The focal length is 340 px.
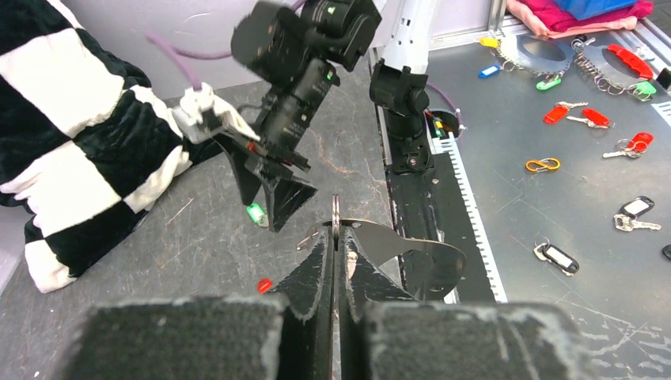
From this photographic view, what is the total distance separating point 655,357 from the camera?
1.243 feet

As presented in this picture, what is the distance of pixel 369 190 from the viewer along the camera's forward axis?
0.59 m

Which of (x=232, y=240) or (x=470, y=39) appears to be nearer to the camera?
(x=232, y=240)

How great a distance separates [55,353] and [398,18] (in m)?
0.72

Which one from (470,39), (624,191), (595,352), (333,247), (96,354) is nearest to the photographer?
(96,354)

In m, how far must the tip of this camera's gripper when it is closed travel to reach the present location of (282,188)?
0.25

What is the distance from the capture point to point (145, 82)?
0.73 m

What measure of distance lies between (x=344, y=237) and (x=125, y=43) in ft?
3.02

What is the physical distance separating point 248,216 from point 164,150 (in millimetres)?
205

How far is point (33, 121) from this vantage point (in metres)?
0.52

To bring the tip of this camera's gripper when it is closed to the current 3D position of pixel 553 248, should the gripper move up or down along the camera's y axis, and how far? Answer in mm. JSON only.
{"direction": "down", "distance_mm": 60}

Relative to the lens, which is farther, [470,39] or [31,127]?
[470,39]

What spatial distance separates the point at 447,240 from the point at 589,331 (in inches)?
7.76

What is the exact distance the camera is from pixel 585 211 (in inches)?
19.48

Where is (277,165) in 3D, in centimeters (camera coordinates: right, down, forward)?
(-6.7, -2.7, 36.0)

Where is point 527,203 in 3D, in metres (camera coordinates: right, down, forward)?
(0.285, 0.019, 0.519)

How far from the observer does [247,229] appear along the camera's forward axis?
23.22 inches

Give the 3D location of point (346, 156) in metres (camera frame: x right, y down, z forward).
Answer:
(0.010, -0.066, 0.648)

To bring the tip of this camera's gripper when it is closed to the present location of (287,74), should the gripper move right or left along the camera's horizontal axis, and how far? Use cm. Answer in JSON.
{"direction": "left", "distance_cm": 5.2}

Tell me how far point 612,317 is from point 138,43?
103.2 centimetres

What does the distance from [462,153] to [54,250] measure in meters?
0.70

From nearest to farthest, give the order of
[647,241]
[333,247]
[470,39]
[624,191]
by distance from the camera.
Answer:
[333,247]
[647,241]
[624,191]
[470,39]

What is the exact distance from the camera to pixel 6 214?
65.6 cm

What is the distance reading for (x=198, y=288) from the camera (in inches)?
21.17

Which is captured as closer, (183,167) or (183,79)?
(183,167)

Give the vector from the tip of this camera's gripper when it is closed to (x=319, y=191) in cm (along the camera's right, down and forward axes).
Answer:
(-3.7, -1.9, 46.1)

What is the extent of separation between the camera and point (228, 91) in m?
0.86
